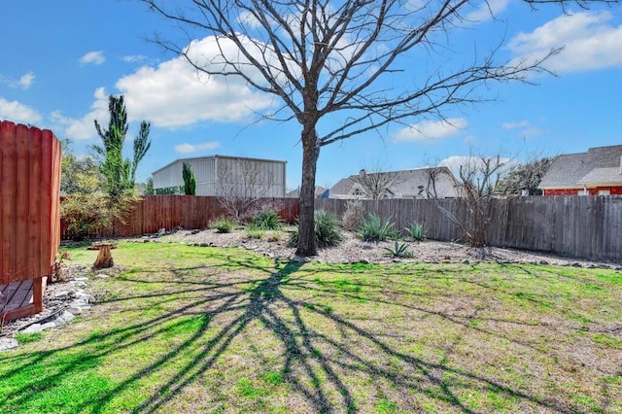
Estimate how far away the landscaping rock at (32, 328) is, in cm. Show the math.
Endpoints: (22, 330), (40, 327)
Physical size: about 18.4 cm
Apparent size = sqrt((40 - 22)^2 + (330 - 327)^2) = 18 px
Focal length: about 360 px
Distance = focal length * physical size / apparent size = 360 * 18.4 / 18 = 368.0 cm
